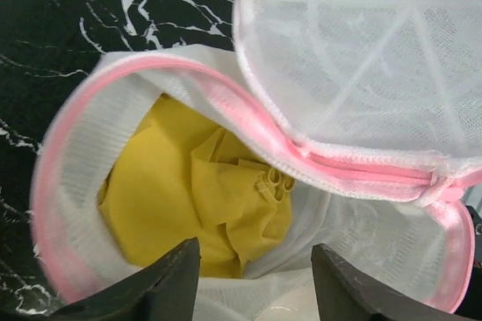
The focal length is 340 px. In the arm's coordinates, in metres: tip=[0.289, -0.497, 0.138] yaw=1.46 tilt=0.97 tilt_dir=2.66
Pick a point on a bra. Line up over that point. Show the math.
Bra: pixel (173, 203)
Where the gripper would land: (198, 235)
Gap right in the picture: about -0.018 m
Gap up in the picture: about 0.020 m
Picture right, in the arm's axes = (cos(yaw), sin(yaw)) = (cos(1.46), sin(1.46)) = (0.111, 0.994)
Picture up, in the arm's axes = (-sin(yaw), cos(yaw)) = (-0.994, 0.111)
Move = gap right * picture right + gap up * picture up = -0.018 * (0.111, 0.994) + 0.020 * (-0.994, 0.111) = (-0.022, -0.016) m
New position = tip + move = (0.289, -0.497) + (-0.022, -0.016) = (0.267, -0.513) m
Length of the move = sqrt((-0.022)^2 + (-0.016)^2) = 0.027 m
Lined up before the move (within 0.02 m)? 0.027 >= 0.02, so no
